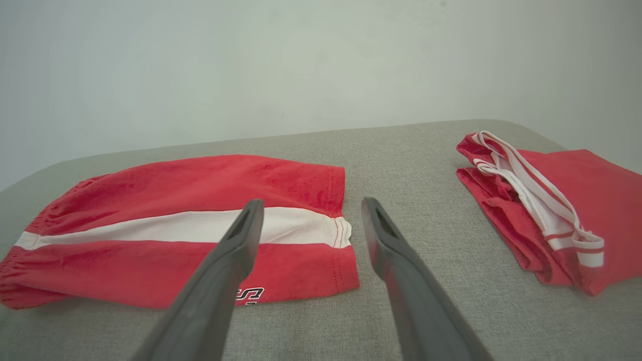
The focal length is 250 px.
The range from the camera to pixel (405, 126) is 460 mm.
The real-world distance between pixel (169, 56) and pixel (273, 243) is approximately 606 mm.
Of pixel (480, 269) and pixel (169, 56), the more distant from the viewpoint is pixel (169, 56).
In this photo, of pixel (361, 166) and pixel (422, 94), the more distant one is pixel (422, 94).
